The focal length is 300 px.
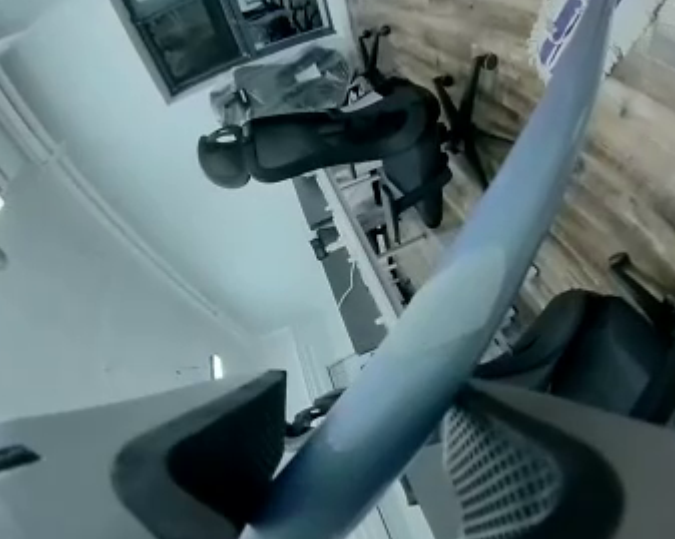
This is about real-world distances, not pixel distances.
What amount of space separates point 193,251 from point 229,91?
2.56m

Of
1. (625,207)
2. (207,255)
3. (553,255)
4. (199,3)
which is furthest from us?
(207,255)

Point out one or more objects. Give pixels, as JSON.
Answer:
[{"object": "pole", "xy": [483, 247]}, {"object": "office chair", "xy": [601, 345]}]

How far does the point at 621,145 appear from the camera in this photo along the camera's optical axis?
2.205 ft

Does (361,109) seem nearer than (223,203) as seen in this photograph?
Yes

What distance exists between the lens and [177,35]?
2.26 metres

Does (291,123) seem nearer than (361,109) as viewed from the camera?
No

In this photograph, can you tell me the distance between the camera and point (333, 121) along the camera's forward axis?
3.855 feet

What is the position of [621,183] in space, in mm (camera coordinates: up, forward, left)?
(262, 737, -944)

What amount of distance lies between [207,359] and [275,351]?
4.146ft

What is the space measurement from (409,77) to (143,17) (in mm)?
2581

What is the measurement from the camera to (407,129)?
101.7 centimetres

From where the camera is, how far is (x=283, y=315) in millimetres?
5580

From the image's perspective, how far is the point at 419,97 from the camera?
1025 mm

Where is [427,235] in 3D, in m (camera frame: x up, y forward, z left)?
(0.340, 2.993, -0.923)

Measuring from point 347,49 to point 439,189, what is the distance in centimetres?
147.2

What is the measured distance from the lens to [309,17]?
2.54m

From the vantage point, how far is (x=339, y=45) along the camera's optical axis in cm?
184.4
